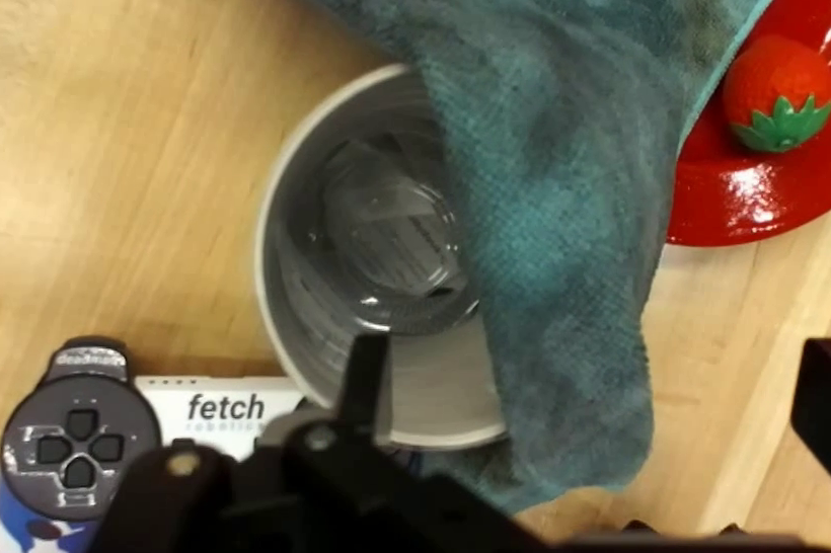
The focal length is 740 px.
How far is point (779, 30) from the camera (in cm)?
33.0
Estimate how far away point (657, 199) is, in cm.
22.1
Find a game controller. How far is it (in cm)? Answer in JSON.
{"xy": [96, 416], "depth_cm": 24.2}
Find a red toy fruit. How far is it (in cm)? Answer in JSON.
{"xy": [780, 82], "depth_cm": 30.0}
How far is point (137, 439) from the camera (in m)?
0.25
